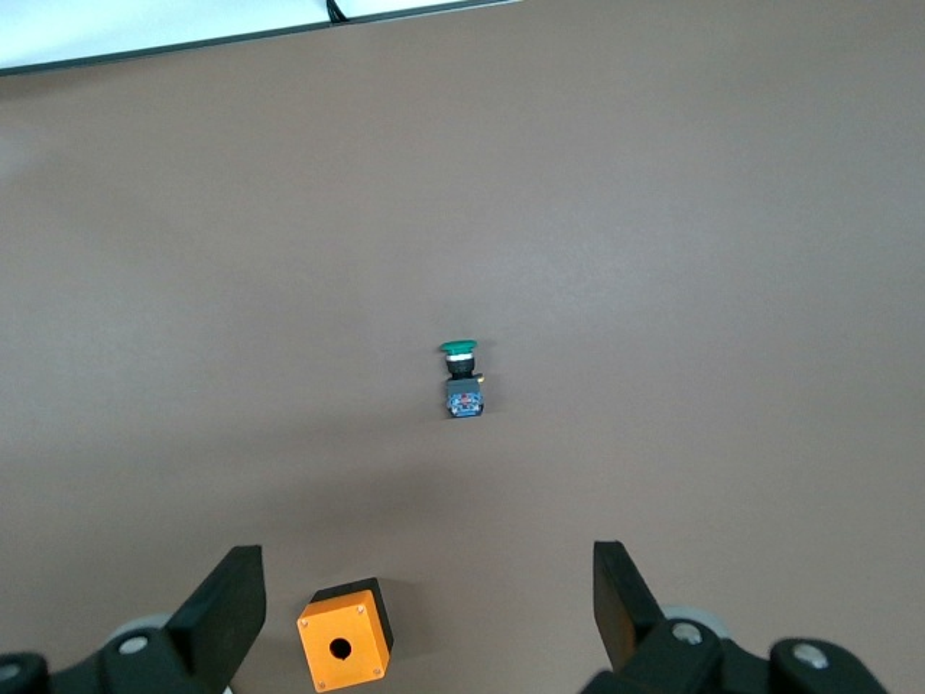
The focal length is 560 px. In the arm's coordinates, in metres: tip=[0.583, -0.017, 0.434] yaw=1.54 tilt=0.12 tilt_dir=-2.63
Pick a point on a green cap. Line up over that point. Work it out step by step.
Green cap: at (454, 347)
Spot straight below the gripper: (477, 403)
Gap right in the picture ≈ -0.022 m
Gap up in the picture ≈ 0.056 m
Picture right, in the arm's axes = (cos(yaw), sin(yaw)) = (cos(1.54), sin(1.54)) = (0.031, 1.000)
Picture up, in the arm's axes = (-sin(yaw), cos(yaw)) = (-1.000, 0.031)
Move = gap right * picture right + gap up * picture up = -0.022 * (0.031, 1.000) + 0.056 * (-1.000, 0.031) = (-0.057, -0.020) m
New position = tip + move = (0.583, -0.017) + (-0.057, -0.020) = (0.526, -0.037) m
Distance to move = sqrt((-0.057)^2 + (-0.020)^2) = 0.060 m
Lined up already (within 0.02 m)? 0.060 >= 0.02, so no
